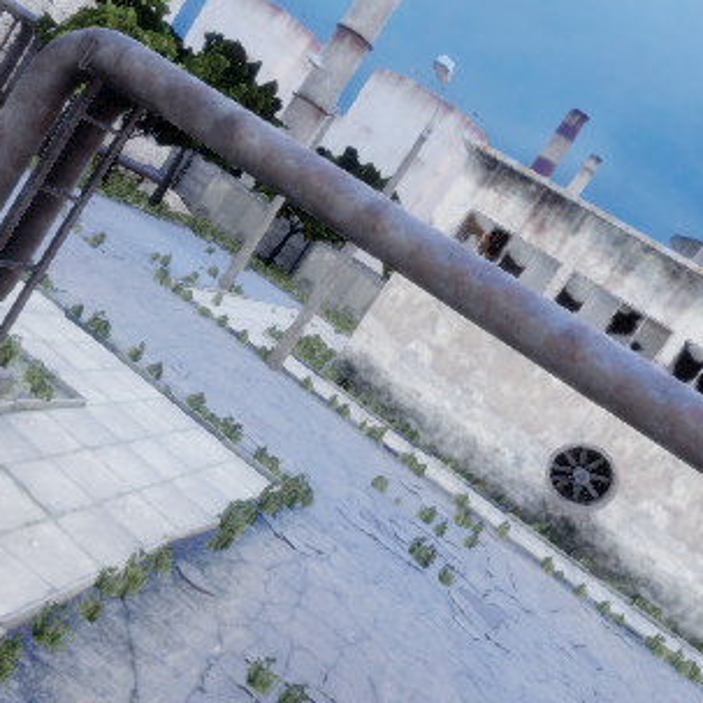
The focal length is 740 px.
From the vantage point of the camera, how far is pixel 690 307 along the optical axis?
24.7 metres

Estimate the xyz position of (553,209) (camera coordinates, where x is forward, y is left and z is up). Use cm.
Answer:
(2572, -683, 496)

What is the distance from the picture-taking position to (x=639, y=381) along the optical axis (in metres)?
6.75

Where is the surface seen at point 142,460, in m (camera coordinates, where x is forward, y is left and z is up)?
(11.98, 3.42, -1.72)

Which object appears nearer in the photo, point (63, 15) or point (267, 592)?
point (267, 592)

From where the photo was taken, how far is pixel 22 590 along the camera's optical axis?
7482 millimetres

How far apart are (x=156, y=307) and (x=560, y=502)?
46.9 feet

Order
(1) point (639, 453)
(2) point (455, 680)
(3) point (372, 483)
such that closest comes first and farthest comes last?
(2) point (455, 680) < (3) point (372, 483) < (1) point (639, 453)

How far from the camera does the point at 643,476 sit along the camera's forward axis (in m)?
25.1

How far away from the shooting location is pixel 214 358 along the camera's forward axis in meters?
20.3

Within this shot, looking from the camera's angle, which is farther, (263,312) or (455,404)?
(263,312)

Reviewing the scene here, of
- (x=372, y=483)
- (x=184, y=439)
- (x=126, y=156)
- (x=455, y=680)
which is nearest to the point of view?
(x=455, y=680)

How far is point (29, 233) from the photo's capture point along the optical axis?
31.5 feet

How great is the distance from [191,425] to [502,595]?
8049 mm

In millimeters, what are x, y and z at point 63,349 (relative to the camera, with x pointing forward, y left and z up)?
(13995, 5586, 83)

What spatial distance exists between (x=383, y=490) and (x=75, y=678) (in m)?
11.9

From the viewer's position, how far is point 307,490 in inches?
573

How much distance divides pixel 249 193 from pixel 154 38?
17978 mm

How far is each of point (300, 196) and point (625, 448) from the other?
20.5 meters

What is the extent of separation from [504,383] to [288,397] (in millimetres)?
8413

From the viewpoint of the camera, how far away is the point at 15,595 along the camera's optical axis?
7.36m

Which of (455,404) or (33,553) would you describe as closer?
(33,553)

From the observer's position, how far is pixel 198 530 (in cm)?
1090
